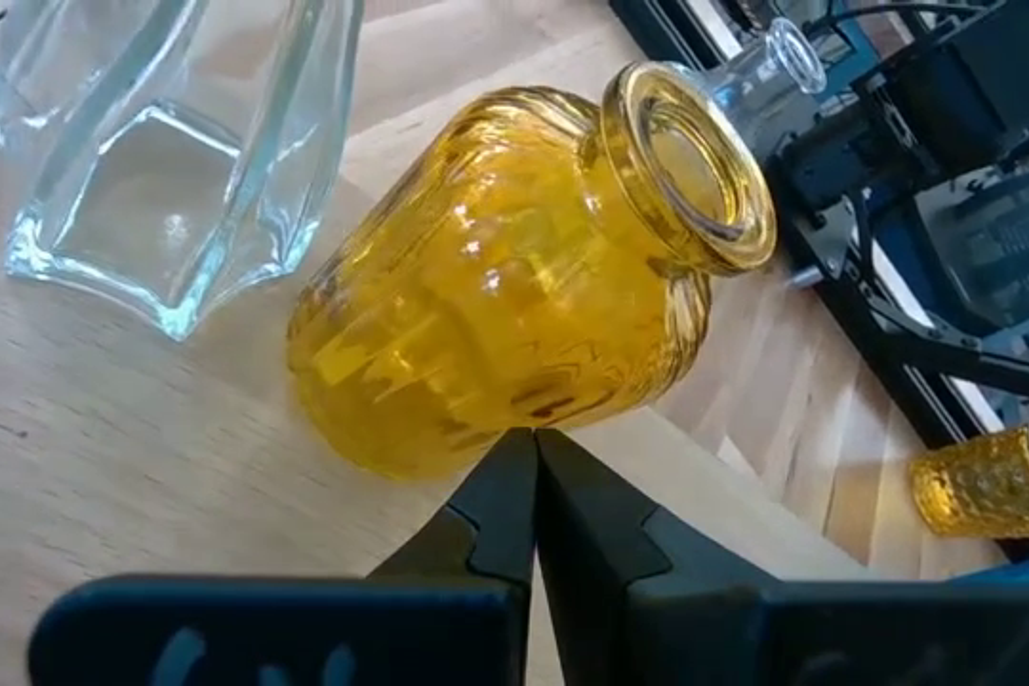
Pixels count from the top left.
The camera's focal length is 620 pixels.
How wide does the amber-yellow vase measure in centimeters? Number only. 6.4
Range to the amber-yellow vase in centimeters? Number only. 10.9
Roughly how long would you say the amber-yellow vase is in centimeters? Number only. 10.7
